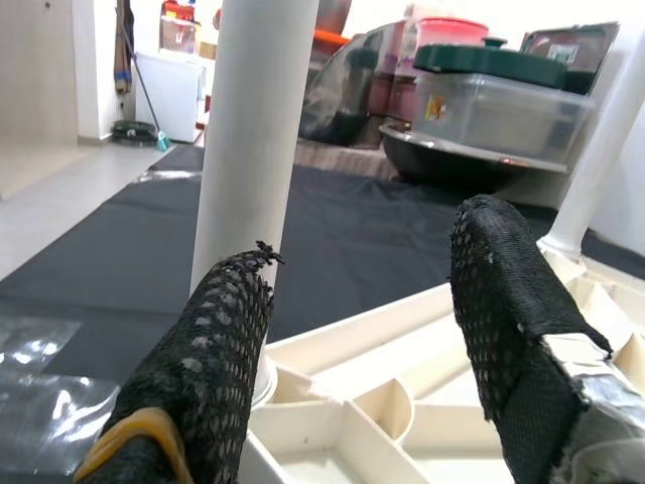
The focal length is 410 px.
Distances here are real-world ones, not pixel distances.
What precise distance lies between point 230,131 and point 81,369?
0.170 m

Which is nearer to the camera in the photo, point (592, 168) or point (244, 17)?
point (244, 17)

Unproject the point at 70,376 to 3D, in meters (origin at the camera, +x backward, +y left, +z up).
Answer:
(-0.218, 0.137, -0.075)

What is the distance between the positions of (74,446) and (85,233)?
235mm

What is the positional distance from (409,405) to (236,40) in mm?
173

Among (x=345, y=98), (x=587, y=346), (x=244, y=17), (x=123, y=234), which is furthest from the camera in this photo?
(x=345, y=98)

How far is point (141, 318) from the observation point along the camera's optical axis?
0.276m

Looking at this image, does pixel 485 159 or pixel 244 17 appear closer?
pixel 244 17

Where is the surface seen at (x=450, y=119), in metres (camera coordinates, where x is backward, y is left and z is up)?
(-0.844, -0.265, 0.245)

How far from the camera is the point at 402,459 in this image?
0.166 meters

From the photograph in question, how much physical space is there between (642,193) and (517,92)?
0.282 meters

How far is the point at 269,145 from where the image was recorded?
5.80 inches

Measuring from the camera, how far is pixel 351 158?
3.737 ft

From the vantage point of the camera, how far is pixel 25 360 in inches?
8.76

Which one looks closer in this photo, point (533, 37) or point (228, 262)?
point (228, 262)

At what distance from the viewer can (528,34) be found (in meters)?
0.986

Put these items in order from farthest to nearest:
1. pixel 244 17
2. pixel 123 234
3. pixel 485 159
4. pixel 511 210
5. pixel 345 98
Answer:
pixel 345 98
pixel 485 159
pixel 123 234
pixel 244 17
pixel 511 210

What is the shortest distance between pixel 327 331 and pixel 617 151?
0.410 metres

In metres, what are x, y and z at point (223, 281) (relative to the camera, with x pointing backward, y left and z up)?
(-0.080, 0.020, -0.009)

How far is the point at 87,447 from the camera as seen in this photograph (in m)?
0.184

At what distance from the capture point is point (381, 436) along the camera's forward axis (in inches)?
6.89

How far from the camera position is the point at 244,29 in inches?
5.29

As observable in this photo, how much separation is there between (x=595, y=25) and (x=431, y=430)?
93.6cm
